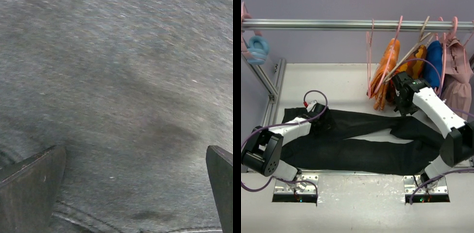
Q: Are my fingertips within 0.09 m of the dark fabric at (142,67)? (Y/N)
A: Y
